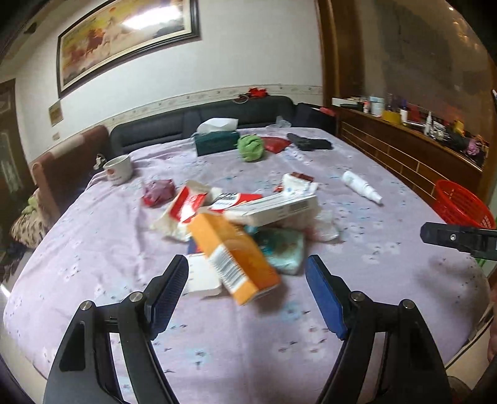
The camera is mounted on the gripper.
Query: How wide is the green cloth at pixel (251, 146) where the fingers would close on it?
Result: 0.066 metres
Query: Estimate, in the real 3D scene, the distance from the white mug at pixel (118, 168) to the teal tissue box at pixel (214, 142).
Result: 0.295 metres
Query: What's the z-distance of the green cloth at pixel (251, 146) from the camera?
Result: 0.468 metres
